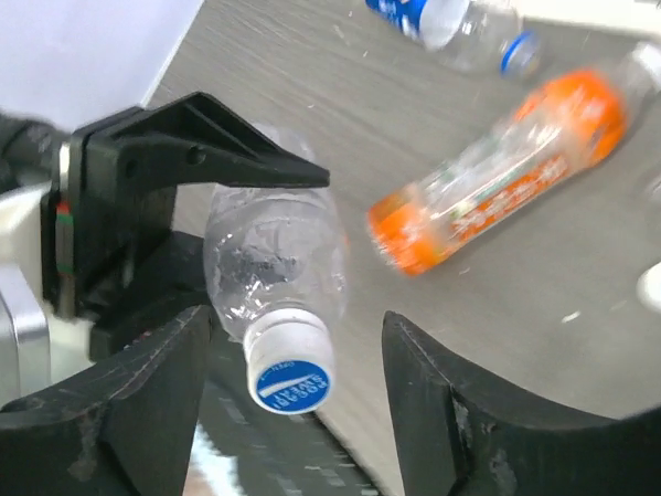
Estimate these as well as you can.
Question: For the orange-labelled bottle at (x=494, y=170), what's the left/right correction for the gripper? [inches]
Answer: Something like 5.1 inches to the right.

Question: How far must the jaws travel forward to reach the level of the orange-labelled bottle at (x=494, y=170)? [inches]
Answer: About 6.5 inches, forward only.

